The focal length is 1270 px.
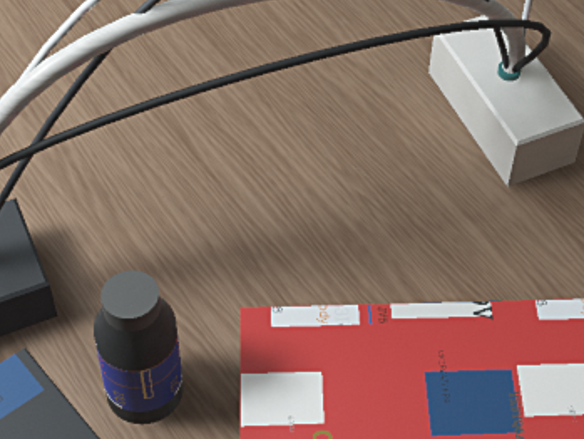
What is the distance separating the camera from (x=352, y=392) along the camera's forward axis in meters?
0.727

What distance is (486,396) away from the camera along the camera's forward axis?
0.726 meters

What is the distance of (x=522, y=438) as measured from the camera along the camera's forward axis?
0.710 m

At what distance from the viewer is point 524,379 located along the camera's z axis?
2.403 feet

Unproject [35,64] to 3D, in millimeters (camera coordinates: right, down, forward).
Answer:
(-137, -83, 688)

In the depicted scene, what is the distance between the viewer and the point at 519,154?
82.3 centimetres

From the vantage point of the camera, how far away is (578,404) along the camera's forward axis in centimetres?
72.3

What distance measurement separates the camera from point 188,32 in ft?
3.065

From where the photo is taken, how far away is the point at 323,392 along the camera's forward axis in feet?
2.385

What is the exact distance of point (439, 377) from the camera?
73.3 cm
